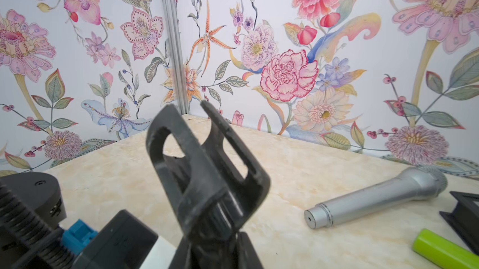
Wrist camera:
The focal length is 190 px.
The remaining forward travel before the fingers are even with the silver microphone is 175 mm.
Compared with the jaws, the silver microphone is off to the right.
